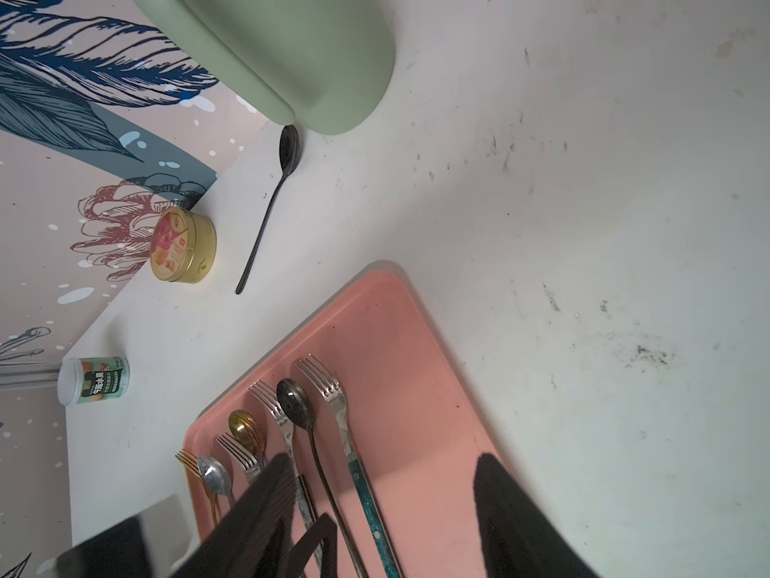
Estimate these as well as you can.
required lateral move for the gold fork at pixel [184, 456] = left
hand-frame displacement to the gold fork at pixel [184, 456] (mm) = left: 262; down: 289; forward: 223
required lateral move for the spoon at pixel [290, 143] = left
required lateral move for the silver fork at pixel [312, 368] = left
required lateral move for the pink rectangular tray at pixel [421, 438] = right
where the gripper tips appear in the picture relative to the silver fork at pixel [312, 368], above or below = below
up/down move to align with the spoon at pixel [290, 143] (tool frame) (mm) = up: 57
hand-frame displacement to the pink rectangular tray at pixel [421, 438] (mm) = right: 33; down: 149; forward: 135
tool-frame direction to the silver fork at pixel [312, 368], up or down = down
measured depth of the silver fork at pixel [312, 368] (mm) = 352
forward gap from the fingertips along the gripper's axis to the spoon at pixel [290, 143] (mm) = 359
